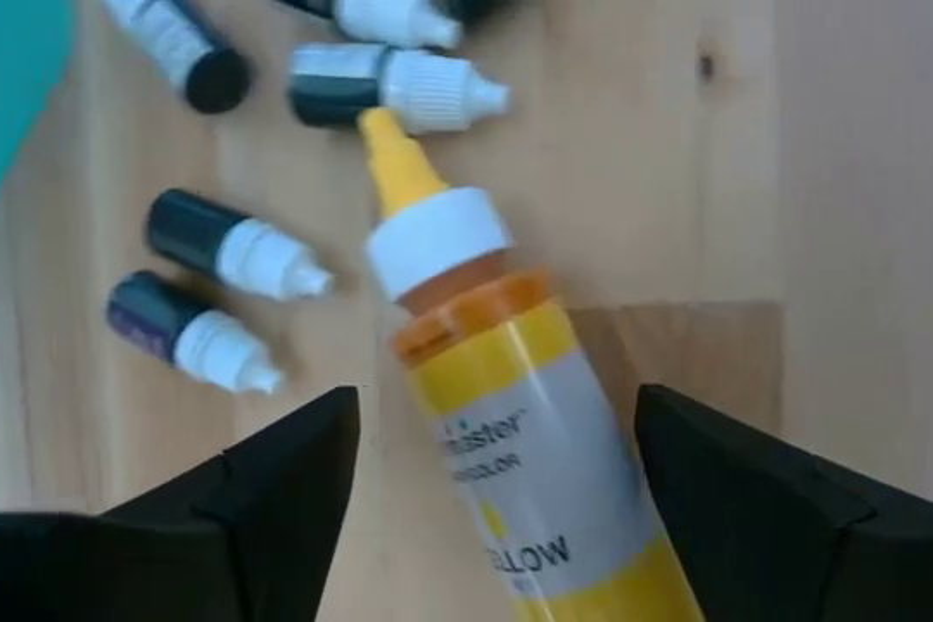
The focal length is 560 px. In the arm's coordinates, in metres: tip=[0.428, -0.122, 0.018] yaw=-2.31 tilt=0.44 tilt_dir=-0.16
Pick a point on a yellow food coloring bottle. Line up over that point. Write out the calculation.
Yellow food coloring bottle: at (524, 458)
Where the gripper would land: (501, 413)
Offset right in the picture ~ 0.006 m
Offset up in the picture ~ -0.005 m
Picture right, in the arm's axes = (cos(yaw), sin(yaw)) = (cos(-2.31), sin(-2.31)) = (-0.674, -0.739)
Picture up, in the arm's axes = (-sin(yaw), cos(yaw)) = (0.739, -0.674)
Move = offset right * picture right + offset up * picture up = 0.006 * (-0.674, -0.739) + (-0.005) * (0.739, -0.674) = (-0.008, -0.001) m
New position = tip + move = (0.428, -0.122) + (-0.008, -0.001) = (0.420, -0.123) m
Length of the move = sqrt((-0.008)**2 + (-0.001)**2) = 0.008 m
Lined up already (within 0.02 m)? 0.008 < 0.02, so yes
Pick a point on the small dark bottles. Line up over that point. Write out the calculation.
Small dark bottles: at (222, 242)
Where the gripper would land: (501, 413)
Offset right in the picture ~ -0.066 m
Offset up in the picture ~ 0.037 m
Picture right, in the arm's axes = (cos(yaw), sin(yaw)) = (cos(-2.31), sin(-2.31)) = (-0.674, -0.739)
Picture up, in the arm's axes = (-sin(yaw), cos(yaw)) = (0.739, -0.674)
Move = offset right * picture right + offset up * picture up = -0.066 * (-0.674, -0.739) + 0.037 * (0.739, -0.674) = (0.072, 0.024) m
New position = tip + move = (0.428, -0.122) + (0.072, 0.024) = (0.500, -0.098) m
Length of the move = sqrt(0.072**2 + 0.024**2) = 0.076 m
Lined up already (within 0.02 m)? 0.076 >= 0.02, so no
